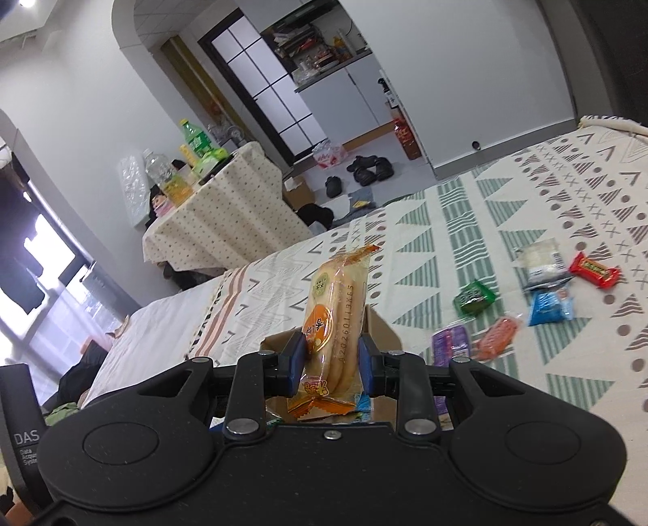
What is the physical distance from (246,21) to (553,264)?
3.339 m

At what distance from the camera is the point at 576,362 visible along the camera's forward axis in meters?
0.213

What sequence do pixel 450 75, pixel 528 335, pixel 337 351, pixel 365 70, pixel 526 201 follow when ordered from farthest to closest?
pixel 365 70, pixel 450 75, pixel 526 201, pixel 528 335, pixel 337 351

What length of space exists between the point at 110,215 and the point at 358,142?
2.082 metres

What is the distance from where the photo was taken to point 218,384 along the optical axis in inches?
3.43

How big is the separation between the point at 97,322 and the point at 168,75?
2.570 meters

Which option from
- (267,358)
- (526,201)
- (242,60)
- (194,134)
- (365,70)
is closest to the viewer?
(267,358)

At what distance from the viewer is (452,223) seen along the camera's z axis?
1.588 ft

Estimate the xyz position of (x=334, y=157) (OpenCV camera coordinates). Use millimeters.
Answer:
(20, -920, 2442)

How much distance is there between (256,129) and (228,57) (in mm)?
925

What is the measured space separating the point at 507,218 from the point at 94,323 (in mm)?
2942

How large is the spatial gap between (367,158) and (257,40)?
1.892 m

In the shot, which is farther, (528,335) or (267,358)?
(528,335)

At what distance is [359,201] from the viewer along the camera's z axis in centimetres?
176.1

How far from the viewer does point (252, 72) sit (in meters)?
2.635

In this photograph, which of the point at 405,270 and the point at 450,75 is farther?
the point at 450,75

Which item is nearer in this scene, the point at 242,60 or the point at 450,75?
the point at 450,75

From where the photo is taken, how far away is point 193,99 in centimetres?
267.4

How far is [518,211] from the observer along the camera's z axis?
0.407 m

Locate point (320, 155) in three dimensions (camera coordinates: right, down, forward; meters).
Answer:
(-0.102, -0.953, 2.477)

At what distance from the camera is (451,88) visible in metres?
1.191

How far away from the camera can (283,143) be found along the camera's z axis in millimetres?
3184

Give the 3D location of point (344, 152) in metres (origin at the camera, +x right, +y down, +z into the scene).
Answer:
(0.107, -0.971, 2.464)
